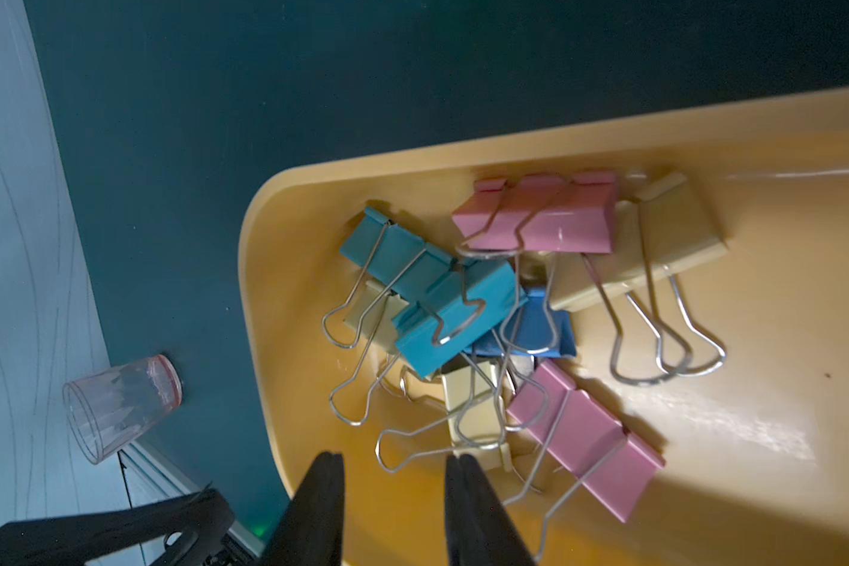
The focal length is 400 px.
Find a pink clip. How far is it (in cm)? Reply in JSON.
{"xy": [571, 205], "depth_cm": 13.0}
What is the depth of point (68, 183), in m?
0.479
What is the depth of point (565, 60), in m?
0.145
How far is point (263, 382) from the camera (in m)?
0.185
